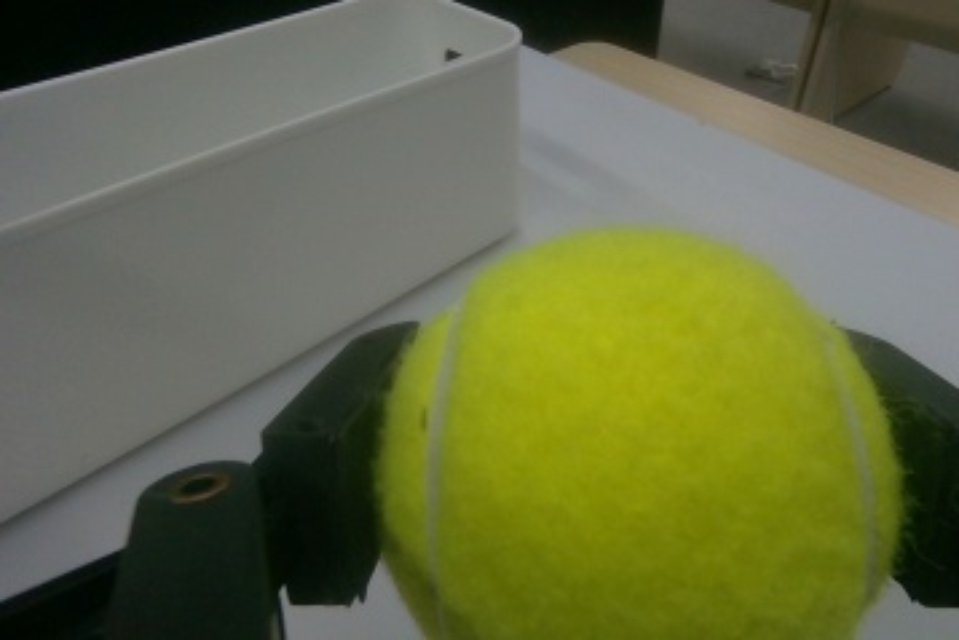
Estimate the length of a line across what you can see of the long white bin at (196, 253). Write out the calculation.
Actual size ≈ 12.7 cm
Edges: (134, 59), (299, 351)
Apparent size = √((299 − 134)² + (351 − 59)²) = 335 px
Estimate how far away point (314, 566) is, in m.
0.07
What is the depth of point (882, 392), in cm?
7.7
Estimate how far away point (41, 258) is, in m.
0.15
